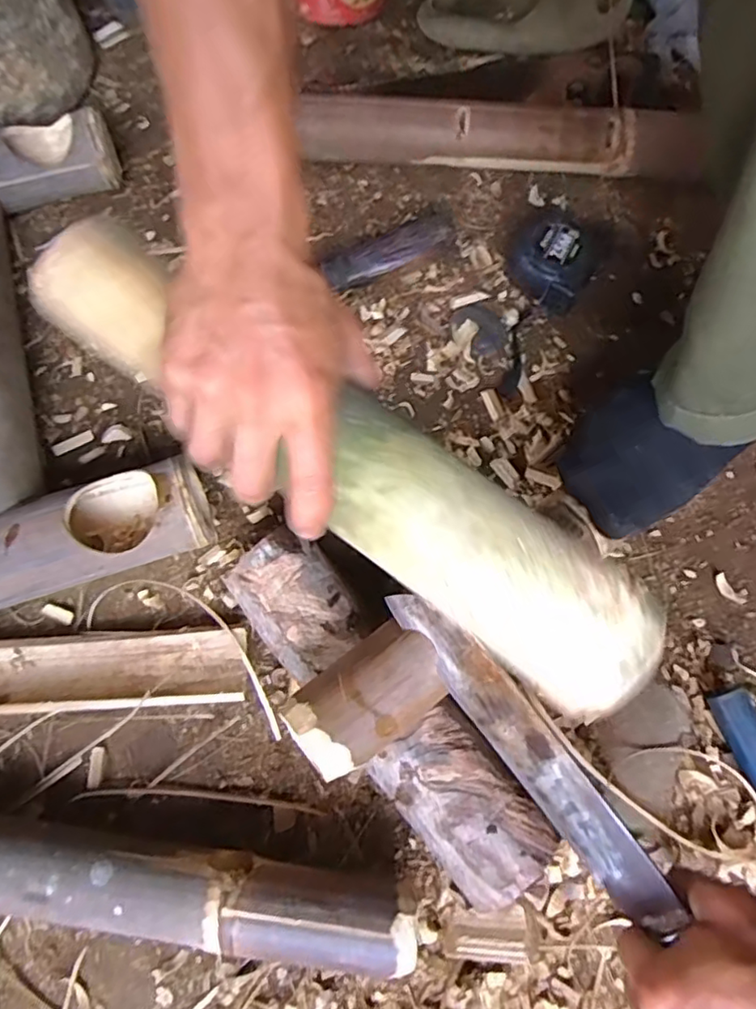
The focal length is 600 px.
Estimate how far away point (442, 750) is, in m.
0.376
